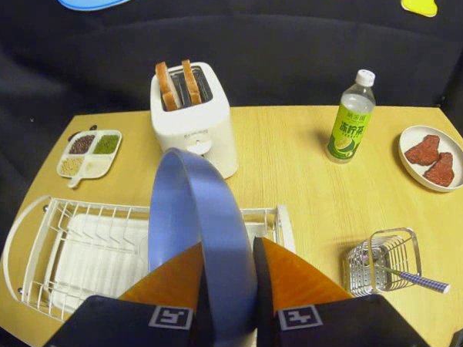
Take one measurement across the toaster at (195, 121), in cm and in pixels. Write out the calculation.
True size ≈ 11.1 cm
Opposite edges: (154, 128), (230, 117)
Apparent size = √((230 - 154)² + (128 - 117)²) = 77 px
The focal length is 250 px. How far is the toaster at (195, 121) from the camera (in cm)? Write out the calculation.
Distance from the camera = focal length × true size / apparent size = 250 × 11.1 / 77 = 36.0 cm
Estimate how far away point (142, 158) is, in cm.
50.3
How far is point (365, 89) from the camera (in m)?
0.375
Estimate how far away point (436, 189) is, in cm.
38.0
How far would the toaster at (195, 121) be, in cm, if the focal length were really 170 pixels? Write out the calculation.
Distance from the camera = focal length × true size / apparent size = 170 × 11.1 / 77 = 24.5 cm
